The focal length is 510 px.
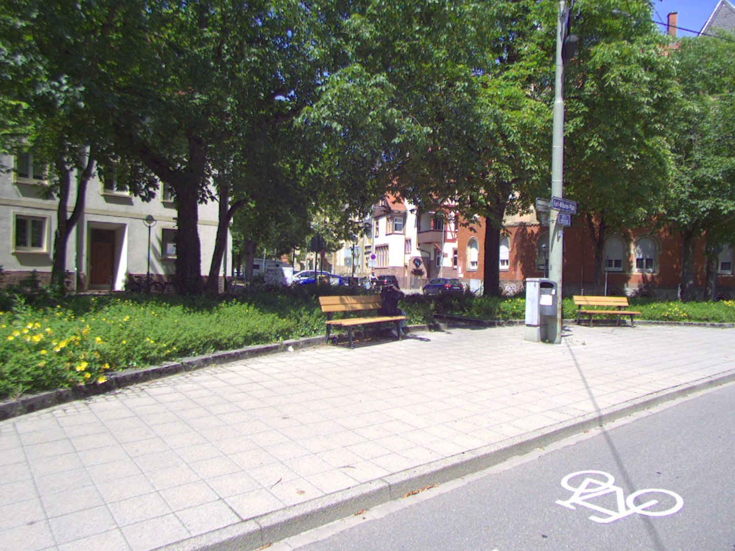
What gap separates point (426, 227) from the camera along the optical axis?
5842cm

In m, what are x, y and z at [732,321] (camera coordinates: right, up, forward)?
(11.65, -1.42, 16.49)

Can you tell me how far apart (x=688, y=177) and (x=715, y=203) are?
151 cm

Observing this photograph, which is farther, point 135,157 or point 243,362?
point 135,157

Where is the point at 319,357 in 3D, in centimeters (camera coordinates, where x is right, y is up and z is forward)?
(-72, -118, 758)

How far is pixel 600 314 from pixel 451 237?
131 feet

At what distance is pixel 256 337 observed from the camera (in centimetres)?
794

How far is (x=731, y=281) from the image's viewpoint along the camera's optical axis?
34019mm

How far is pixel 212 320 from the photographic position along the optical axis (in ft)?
25.2

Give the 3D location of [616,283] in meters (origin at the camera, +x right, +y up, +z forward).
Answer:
(17.35, -0.54, 35.84)

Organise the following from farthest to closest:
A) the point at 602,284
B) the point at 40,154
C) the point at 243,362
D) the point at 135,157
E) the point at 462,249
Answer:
the point at 462,249, the point at 602,284, the point at 40,154, the point at 135,157, the point at 243,362

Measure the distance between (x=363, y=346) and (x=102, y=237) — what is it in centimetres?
2207

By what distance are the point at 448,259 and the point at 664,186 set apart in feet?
128

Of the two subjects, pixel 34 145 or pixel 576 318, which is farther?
pixel 576 318

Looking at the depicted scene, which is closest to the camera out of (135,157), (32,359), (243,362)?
(32,359)

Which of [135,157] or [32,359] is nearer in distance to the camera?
[32,359]

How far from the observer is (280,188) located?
51.4 ft

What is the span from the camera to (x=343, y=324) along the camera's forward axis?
8.69 m

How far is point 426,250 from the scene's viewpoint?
192 feet

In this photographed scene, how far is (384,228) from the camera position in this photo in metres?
63.1

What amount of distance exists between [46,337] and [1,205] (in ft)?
69.9

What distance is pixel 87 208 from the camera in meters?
24.7

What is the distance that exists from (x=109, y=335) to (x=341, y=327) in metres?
4.48
